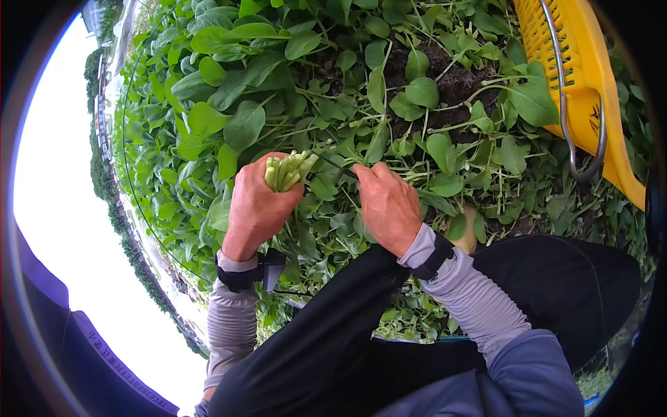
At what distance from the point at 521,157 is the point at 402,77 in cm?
25.4

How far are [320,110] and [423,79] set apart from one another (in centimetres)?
20.4

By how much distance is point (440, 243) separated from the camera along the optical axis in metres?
0.271

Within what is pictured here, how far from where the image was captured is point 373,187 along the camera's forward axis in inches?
11.08

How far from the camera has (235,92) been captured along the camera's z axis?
0.278 metres

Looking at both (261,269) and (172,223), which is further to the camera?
(172,223)

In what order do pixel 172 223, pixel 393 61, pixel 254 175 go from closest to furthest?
pixel 254 175 < pixel 393 61 < pixel 172 223

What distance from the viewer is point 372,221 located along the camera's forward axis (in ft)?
0.944

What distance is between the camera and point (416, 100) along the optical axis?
28.2 cm

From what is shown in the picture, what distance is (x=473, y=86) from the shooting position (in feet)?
0.826

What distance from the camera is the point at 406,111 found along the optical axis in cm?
31.1

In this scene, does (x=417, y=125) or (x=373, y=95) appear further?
(x=417, y=125)

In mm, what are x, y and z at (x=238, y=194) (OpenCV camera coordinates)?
(-123, -17, 244)

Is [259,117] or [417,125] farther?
[417,125]

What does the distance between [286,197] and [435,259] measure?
0.211m

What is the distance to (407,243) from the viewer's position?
266 mm

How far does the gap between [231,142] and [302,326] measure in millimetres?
298

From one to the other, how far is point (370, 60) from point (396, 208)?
248mm

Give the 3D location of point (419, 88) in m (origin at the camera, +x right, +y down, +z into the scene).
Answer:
(0.127, -0.186, 0.274)

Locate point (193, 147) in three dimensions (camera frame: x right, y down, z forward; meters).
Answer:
(-0.255, -0.108, 0.303)

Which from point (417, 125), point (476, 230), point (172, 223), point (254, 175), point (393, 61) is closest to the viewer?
point (254, 175)

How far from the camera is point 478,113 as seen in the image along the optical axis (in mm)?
224

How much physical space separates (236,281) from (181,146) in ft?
0.806
